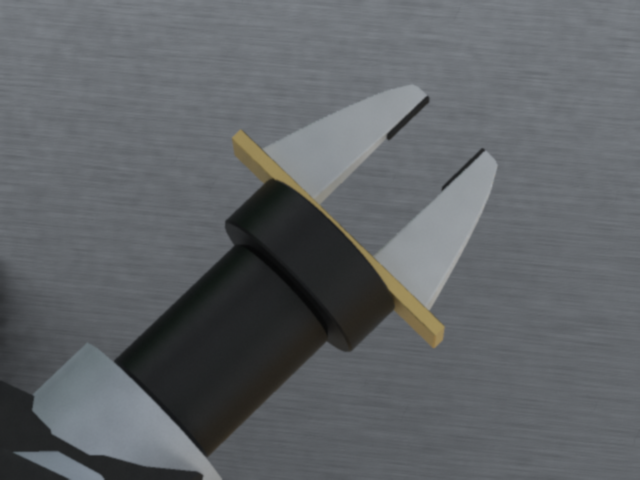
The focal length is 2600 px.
- Which is further into the scene, point [317, 276] or point [328, 387]?
= point [328, 387]
- Could you estimate how far point [116, 182] is from the camera? [metres] Round it.
= 2.2
- Can you see whether point [350, 134] or point [193, 0] is farther from the camera?
= point [193, 0]
- how far away is point [422, 21] from the camera in this shot
[metres] Round it.
= 2.2
- How far is it from point [193, 0] over to point [116, 182]? [metres] Round it.
= 0.2
- How far does point [153, 343] sit from point [328, 387]? [metres] Round it.
= 1.0
